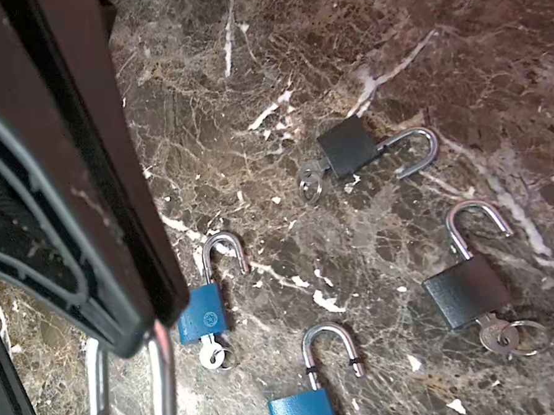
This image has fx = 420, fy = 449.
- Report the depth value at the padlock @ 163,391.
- Around 7.2 cm.
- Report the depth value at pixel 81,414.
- Around 30.3 cm.
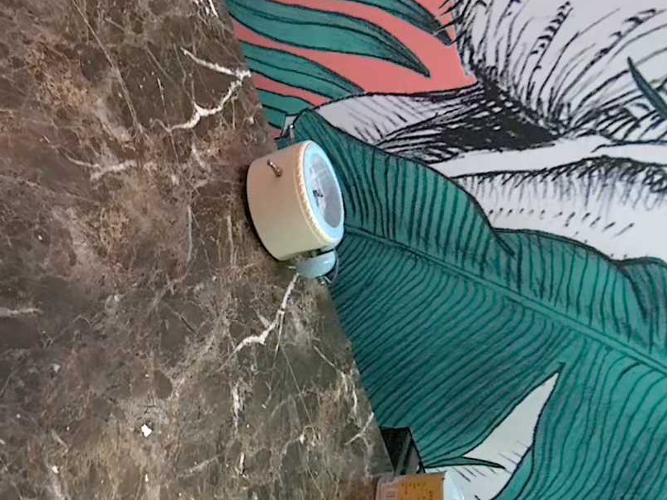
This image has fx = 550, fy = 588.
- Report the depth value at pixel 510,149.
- Around 58.8 cm.
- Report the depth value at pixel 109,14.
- Around 36.3 cm.
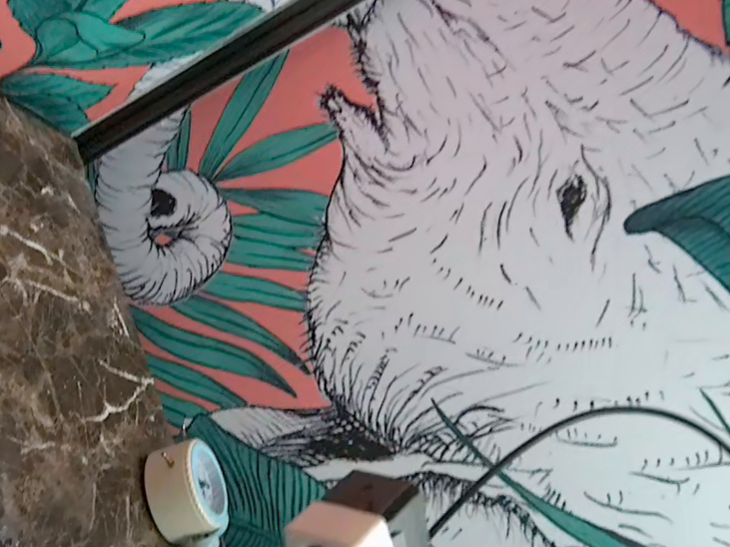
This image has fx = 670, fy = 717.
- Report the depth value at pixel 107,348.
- Around 64.6 cm.
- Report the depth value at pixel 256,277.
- Around 80.8 cm.
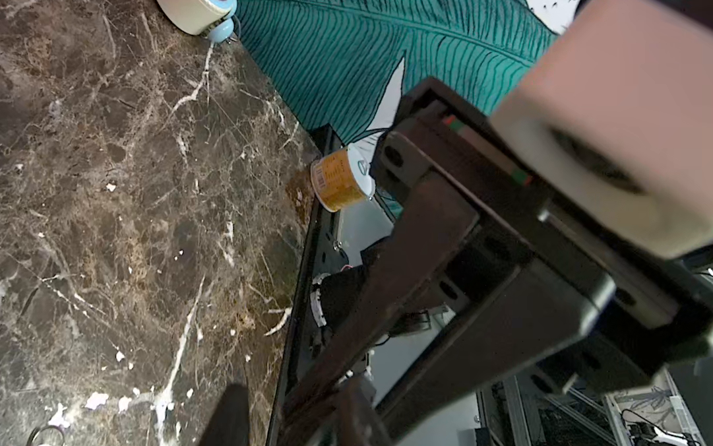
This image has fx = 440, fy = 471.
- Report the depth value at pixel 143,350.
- Around 31.3 cm.
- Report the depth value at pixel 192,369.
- Around 34.9 cm.
